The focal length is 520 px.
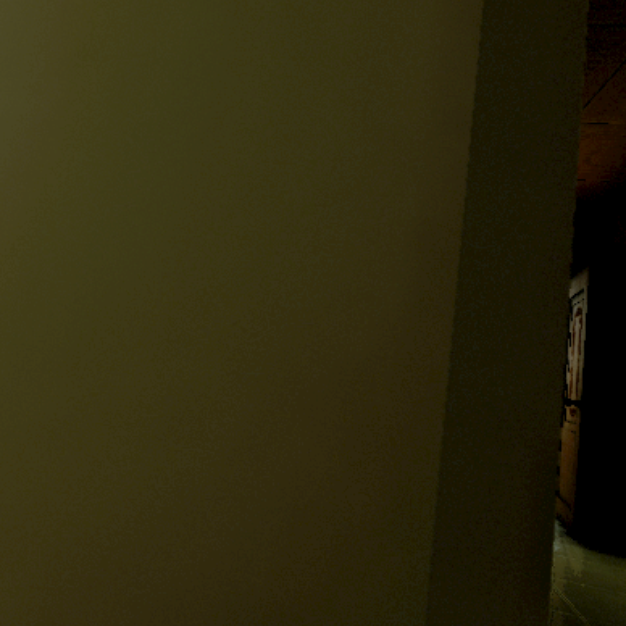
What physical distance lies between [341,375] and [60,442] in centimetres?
32

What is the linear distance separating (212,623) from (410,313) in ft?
1.20

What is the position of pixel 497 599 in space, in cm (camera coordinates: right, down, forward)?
(16, 25, 51)

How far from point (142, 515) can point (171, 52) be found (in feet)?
1.74

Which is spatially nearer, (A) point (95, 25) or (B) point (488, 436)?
(B) point (488, 436)

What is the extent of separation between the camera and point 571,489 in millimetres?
4520

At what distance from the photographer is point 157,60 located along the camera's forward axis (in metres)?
0.59

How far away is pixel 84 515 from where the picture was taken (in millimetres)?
542

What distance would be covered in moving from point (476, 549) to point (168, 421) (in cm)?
32

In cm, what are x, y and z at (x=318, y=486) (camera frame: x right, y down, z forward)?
(0, 17, 53)

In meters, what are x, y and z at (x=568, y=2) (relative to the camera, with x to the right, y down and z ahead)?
(0.26, -0.32, 0.56)

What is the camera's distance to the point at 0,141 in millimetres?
593

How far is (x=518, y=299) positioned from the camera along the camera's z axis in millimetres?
532

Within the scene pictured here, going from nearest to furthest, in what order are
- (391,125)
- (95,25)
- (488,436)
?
1. (488,436)
2. (391,125)
3. (95,25)

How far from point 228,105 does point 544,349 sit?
418 millimetres

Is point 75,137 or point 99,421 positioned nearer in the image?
point 99,421

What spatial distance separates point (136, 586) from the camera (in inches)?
20.9

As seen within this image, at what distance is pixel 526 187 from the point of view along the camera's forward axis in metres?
0.54

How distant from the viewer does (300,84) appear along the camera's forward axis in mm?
570

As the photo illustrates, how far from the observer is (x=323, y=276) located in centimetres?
55

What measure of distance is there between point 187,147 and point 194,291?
169 millimetres

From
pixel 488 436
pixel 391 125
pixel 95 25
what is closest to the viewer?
pixel 488 436

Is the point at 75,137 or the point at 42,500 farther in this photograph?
the point at 75,137
